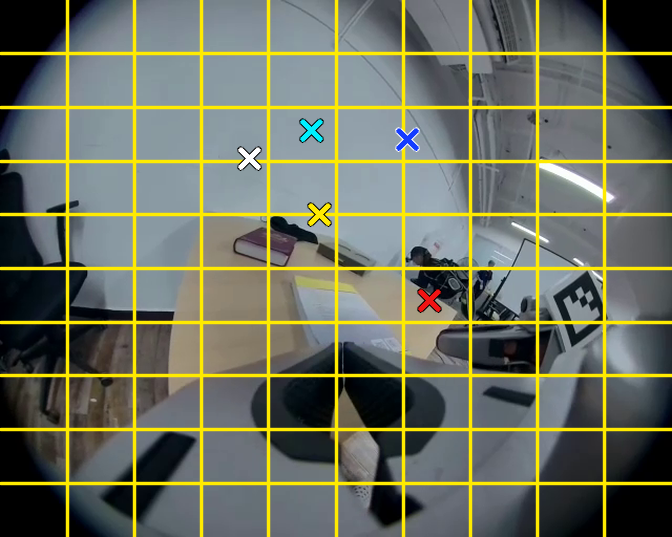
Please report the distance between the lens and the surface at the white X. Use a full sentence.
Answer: The surface at the white X is at a depth of 66.4 cm.
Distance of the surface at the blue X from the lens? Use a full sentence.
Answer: From the look of it, the surface at the blue X is 120.6 cm from the camera.
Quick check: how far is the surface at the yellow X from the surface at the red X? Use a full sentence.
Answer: Measured point to point, the surface at the yellow X and the surface at the red X are 88.5 cm apart.
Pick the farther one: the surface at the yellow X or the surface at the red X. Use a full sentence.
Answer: Of the surface at the yellow X and the surface at the red X, the one farther from the camera is the surface at the yellow X.
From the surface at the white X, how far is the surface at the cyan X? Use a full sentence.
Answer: The segment joining the surface at the white X and the surface at the cyan X has a length of 40.1 cm.
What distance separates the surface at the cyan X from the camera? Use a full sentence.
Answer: From where the picture was taken, the surface at the cyan X is about 76.0 cm away.
